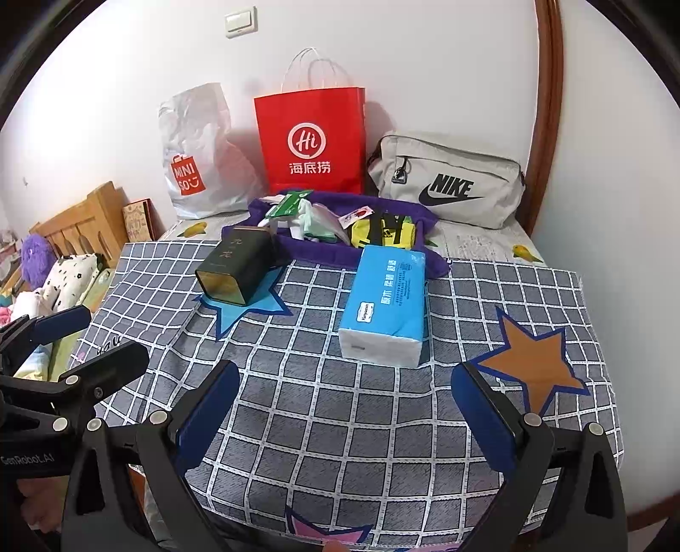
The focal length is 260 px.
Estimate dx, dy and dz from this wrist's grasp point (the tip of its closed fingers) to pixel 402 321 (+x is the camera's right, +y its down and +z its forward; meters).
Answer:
(0.058, -0.003, 0.136)

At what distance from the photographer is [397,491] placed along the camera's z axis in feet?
0.586

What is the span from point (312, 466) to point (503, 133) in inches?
32.04

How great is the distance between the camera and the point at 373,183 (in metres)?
0.612

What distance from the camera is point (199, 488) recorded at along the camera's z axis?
0.575 ft

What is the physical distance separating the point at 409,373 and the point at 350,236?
0.270 metres

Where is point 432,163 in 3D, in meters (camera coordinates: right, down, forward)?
(0.182, -0.265, 0.485)

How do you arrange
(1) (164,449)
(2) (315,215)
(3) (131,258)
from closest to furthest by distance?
(1) (164,449)
(2) (315,215)
(3) (131,258)

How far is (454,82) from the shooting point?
459 mm

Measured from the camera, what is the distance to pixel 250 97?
0.524 meters

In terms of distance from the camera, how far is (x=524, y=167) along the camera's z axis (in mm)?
571

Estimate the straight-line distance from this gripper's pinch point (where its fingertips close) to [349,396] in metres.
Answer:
0.155

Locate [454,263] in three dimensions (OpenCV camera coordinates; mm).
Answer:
(181, -43, 408)

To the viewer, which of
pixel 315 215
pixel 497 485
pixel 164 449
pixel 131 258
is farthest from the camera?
pixel 131 258

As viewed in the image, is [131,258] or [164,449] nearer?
[164,449]

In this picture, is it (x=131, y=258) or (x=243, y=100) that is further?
(x=243, y=100)

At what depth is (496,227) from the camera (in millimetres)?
518

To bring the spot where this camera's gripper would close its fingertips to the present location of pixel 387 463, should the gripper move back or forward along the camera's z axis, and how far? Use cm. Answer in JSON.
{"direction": "forward", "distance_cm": 7.1}

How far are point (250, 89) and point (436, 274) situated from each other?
2.130 ft

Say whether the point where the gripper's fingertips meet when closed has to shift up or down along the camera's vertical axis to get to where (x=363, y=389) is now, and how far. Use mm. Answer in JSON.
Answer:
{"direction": "down", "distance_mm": 72}

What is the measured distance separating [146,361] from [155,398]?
217 millimetres

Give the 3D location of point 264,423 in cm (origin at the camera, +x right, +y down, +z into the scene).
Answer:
(-8.6, 14.2, 24.2)

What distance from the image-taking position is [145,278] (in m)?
0.421

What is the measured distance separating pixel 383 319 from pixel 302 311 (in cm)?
13.3

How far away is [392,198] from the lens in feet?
1.766

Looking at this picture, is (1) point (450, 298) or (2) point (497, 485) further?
(1) point (450, 298)

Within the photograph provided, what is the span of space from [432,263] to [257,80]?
2.068ft
